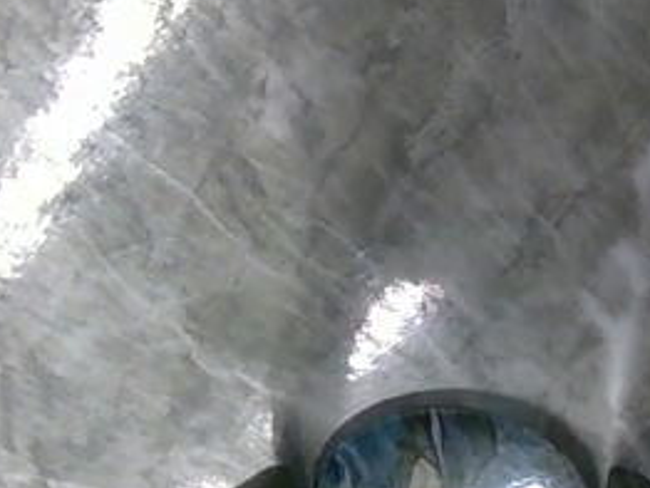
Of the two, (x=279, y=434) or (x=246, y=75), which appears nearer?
(x=246, y=75)

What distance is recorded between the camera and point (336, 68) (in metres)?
0.12

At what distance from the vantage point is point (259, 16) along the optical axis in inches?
4.46

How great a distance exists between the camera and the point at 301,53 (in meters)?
0.12

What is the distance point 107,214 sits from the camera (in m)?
0.13

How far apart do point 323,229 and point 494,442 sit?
4.0 cm

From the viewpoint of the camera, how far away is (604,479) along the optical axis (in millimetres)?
141

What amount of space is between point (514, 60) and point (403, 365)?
0.151 ft

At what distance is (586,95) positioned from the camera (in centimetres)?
11.1

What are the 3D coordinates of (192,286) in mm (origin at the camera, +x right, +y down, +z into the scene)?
(-17, 6, 134)

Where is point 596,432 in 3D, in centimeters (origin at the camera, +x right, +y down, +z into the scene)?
(3.9, 2.7, 13.6)

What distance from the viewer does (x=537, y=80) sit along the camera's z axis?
11.1cm

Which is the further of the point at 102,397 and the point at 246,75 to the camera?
the point at 102,397

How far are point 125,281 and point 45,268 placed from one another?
0.01 m

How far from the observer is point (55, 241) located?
0.439 ft

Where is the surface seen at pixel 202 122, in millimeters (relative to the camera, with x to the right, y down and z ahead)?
(-14, -14, 121)

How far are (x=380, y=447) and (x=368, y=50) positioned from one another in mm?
57

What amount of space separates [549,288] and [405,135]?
0.03 m

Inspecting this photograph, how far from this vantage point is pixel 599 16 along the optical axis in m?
0.11
